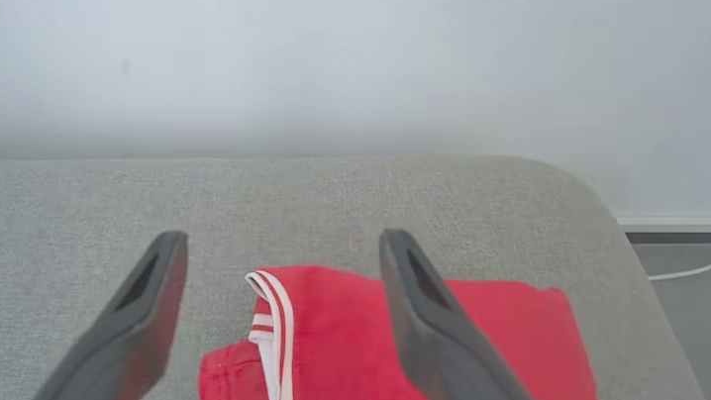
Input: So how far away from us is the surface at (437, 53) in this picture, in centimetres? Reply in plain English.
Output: About 47.5cm.
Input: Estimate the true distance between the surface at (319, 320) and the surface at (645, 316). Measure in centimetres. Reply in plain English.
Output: About 25.9cm apart.
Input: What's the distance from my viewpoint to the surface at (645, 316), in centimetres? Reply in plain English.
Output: Approximately 37.2cm.
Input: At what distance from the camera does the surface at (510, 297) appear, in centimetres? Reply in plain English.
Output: I'd estimate 27.9cm.
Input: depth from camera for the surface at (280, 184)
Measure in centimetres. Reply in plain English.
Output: Its depth is about 38.6cm.
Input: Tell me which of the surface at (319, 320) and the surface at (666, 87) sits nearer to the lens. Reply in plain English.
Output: The surface at (319, 320) is the nearer one.
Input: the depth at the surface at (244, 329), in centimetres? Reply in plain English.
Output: Depth: 30.5cm.
